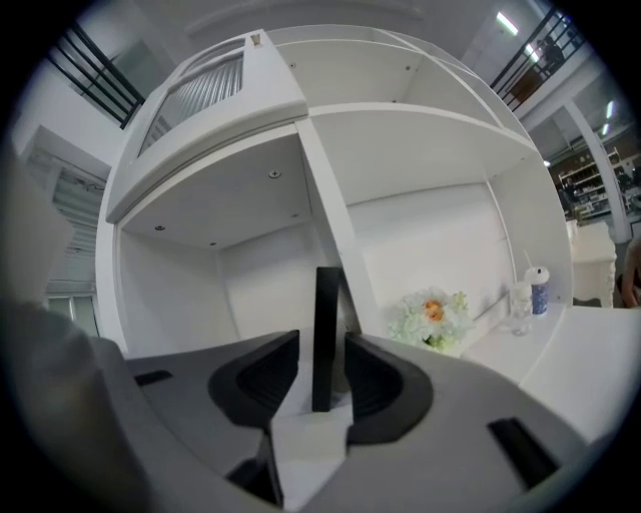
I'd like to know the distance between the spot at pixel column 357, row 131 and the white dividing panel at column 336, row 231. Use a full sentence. The distance of the spot at pixel column 357, row 131 from the white dividing panel at column 336, row 231 is about 13.1 cm.
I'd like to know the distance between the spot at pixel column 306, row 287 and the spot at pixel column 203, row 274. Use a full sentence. The distance of the spot at pixel column 306, row 287 from the spot at pixel column 203, row 274 is about 22.6 cm.
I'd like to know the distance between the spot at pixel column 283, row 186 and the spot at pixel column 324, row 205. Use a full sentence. The distance of the spot at pixel column 283, row 186 from the spot at pixel column 324, row 205 is about 11.1 cm.
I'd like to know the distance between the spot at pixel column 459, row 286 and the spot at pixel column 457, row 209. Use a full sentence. The distance of the spot at pixel column 459, row 286 from the spot at pixel column 457, row 209 is about 22.7 cm.
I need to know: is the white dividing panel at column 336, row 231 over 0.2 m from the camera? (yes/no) No
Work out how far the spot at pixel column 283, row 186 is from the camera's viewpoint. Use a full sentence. The spot at pixel column 283, row 186 has a depth from the camera of 18.1 cm.
